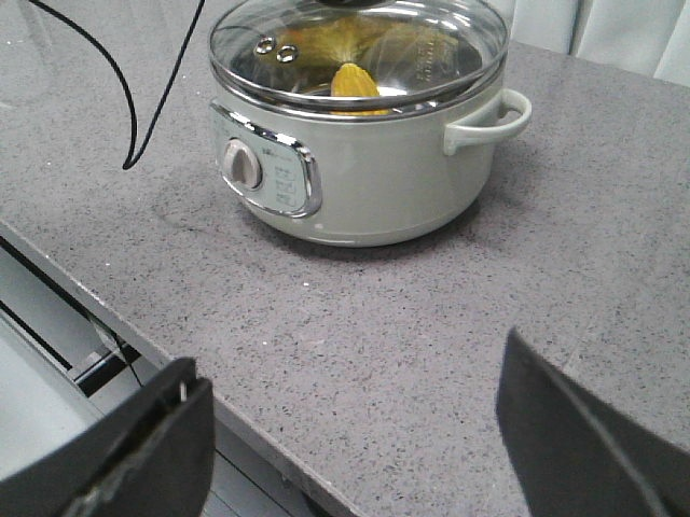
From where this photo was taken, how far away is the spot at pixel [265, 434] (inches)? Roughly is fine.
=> 13
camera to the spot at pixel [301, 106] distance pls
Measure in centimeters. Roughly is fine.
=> 36
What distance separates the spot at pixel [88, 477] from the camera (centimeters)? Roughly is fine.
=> 7
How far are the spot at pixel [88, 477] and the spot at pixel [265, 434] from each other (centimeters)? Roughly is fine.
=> 28
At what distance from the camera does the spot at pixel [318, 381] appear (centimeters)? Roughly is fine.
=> 36
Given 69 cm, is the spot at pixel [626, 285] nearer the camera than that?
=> yes
